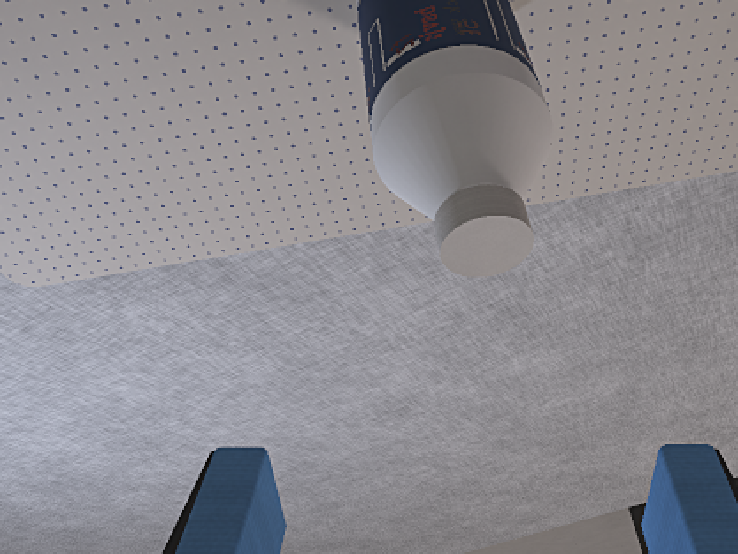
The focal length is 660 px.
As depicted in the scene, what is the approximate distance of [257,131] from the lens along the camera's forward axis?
35.3 centimetres

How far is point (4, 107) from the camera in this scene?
333mm

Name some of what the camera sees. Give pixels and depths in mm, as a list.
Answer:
- bottle (452, 92): 205 mm

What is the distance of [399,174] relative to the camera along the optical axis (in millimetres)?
222

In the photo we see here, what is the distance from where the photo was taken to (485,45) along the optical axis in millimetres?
215

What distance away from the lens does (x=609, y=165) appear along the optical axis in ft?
1.27

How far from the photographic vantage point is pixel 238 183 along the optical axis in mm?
381

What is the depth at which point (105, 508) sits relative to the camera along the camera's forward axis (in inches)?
29.99

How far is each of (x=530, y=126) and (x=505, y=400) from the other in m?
0.47

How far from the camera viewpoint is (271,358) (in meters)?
0.54

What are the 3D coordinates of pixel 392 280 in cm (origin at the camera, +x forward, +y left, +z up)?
(46.7, -1.7, -0.2)

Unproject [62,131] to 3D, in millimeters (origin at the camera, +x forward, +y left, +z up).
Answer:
(347, 152, 73)
